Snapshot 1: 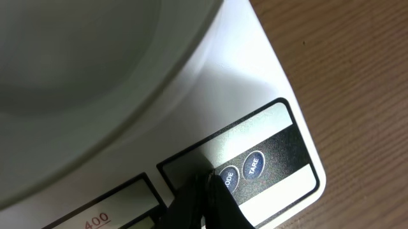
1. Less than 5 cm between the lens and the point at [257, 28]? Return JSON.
{"estimate": false}
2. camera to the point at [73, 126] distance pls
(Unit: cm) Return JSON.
{"estimate_cm": 8.7}
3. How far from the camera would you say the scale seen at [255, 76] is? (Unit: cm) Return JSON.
{"estimate_cm": 9.7}
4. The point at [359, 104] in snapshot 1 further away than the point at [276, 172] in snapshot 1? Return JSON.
{"estimate": true}
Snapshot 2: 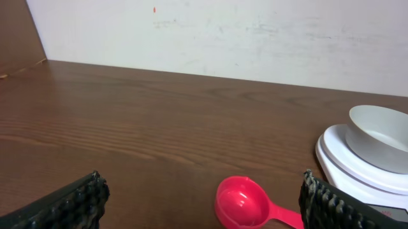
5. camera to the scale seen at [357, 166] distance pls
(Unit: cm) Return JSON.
{"estimate_cm": 28.1}
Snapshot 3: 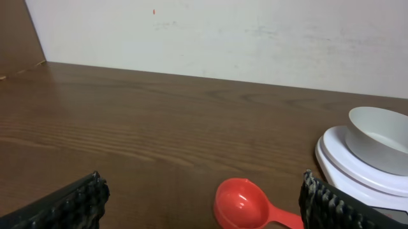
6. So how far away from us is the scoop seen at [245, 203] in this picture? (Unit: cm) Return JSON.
{"estimate_cm": 25.4}
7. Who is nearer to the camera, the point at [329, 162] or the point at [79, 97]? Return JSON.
{"estimate": "point at [329, 162]"}
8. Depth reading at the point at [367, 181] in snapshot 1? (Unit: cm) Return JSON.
{"estimate_cm": 13.1}
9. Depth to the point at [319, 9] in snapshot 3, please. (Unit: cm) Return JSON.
{"estimate_cm": 48.2}
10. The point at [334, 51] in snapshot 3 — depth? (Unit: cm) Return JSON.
{"estimate_cm": 53.0}
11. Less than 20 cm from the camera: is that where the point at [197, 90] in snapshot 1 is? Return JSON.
{"estimate": true}
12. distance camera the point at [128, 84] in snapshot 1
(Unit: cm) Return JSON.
{"estimate_cm": 9.2}
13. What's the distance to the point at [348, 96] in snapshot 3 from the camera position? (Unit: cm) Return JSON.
{"estimate_cm": 56.6}
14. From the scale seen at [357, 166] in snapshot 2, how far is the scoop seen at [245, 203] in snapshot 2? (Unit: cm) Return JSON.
{"estimate_cm": 16.6}
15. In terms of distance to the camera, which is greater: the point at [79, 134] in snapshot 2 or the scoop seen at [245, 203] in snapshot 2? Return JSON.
{"estimate": "point at [79, 134] in snapshot 2"}
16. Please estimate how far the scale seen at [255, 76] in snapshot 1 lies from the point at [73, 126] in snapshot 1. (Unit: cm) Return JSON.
{"estimate_cm": 8.3}
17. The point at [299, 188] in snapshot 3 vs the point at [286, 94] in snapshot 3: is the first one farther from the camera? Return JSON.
{"estimate": false}
